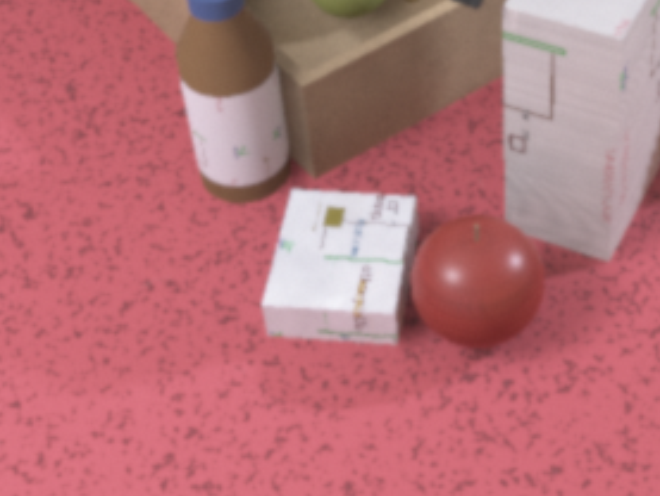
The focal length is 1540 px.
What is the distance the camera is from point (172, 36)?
101.7 centimetres

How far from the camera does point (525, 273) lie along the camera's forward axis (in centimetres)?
78.9

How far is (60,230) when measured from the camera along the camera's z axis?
36.00 inches

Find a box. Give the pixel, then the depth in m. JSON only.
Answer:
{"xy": [341, 268], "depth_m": 0.838}

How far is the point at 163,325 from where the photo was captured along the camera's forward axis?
2.819 feet

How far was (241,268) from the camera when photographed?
0.88 metres

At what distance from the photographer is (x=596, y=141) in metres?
0.80

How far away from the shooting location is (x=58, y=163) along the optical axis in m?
0.95

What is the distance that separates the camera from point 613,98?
0.77m

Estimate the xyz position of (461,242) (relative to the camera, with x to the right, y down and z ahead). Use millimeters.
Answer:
(67, -3, 793)
